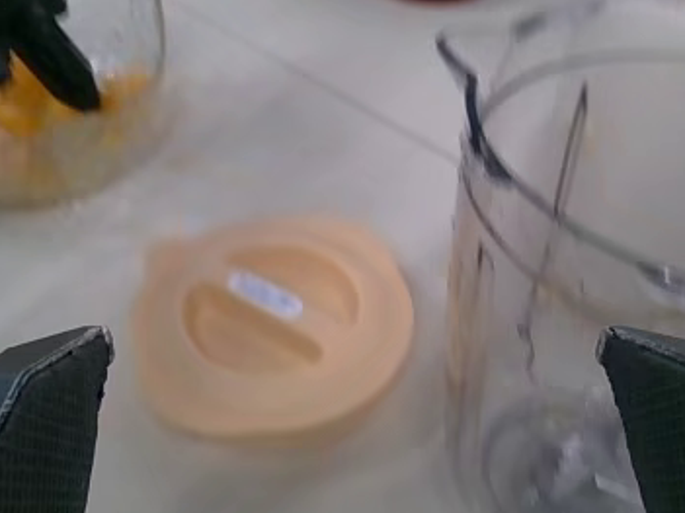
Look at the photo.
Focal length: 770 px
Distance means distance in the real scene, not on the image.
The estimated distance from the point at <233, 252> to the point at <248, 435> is 97 mm.
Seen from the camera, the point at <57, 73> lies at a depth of 411 mm.
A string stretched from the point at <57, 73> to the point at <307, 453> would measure 250 mm.
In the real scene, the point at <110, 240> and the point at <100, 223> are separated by 16 mm, point to point.
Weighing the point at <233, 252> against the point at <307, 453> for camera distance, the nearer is the point at <307, 453>.
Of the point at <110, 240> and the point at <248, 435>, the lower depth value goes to the point at <248, 435>.
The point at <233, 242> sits 368 mm from the camera.
